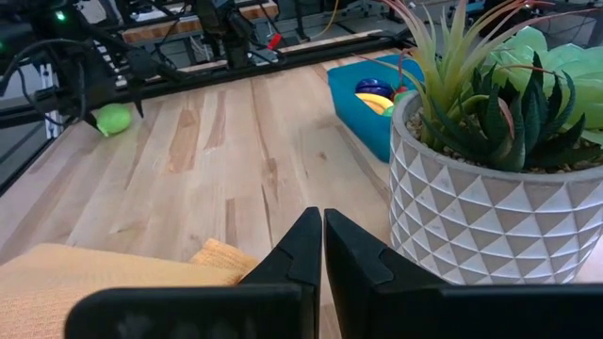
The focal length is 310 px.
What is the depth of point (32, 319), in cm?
15.0
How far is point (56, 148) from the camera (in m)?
0.54
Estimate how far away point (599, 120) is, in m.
0.14
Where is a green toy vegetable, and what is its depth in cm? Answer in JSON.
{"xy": [114, 119], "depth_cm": 54.5}
